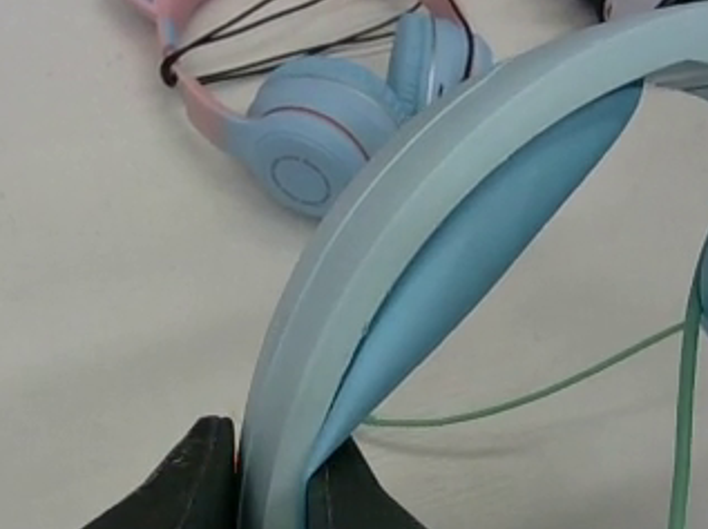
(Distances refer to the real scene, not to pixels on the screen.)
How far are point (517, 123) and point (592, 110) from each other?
1.3 cm

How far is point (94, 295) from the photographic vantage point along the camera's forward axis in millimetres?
441

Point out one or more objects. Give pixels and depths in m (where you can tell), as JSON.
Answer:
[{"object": "thin green cable", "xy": [680, 465]}, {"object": "headphones", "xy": [479, 130], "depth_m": 0.120}]

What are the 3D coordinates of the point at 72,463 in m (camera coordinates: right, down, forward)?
(-0.133, 0.094, 0.398)

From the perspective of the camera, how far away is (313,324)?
0.379 ft

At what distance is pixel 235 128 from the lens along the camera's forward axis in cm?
45.1

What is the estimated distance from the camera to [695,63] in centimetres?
13.0

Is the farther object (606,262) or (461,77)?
(606,262)

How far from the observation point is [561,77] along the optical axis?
12.2cm

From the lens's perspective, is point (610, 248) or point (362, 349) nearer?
point (362, 349)

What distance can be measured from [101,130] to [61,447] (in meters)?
0.184

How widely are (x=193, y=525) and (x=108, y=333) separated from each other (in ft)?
1.166

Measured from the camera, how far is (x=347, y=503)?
99 mm

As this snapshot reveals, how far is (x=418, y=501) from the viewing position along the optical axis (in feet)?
1.375

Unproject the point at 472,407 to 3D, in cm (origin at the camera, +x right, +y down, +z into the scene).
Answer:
(6.0, 7.4, 44.8)

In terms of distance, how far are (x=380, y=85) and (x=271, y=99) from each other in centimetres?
5.5

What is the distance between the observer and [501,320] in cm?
47.6

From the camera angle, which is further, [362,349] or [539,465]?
[539,465]
